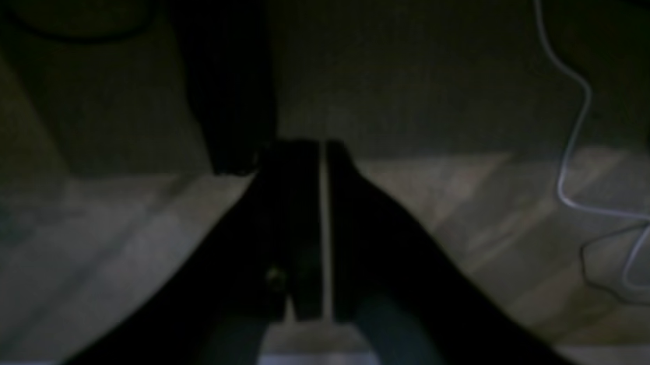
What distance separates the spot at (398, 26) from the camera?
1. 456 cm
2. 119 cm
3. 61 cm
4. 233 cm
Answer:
3
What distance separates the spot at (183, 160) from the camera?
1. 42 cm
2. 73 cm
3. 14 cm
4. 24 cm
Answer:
2
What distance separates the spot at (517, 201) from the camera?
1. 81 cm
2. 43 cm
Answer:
1
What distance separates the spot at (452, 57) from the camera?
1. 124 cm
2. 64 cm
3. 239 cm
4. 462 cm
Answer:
2
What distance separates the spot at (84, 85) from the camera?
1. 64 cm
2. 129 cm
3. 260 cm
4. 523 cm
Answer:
1
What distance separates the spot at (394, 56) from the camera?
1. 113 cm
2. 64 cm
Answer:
2
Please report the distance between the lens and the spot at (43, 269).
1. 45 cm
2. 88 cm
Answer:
2
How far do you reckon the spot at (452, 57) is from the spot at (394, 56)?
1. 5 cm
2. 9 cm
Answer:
2
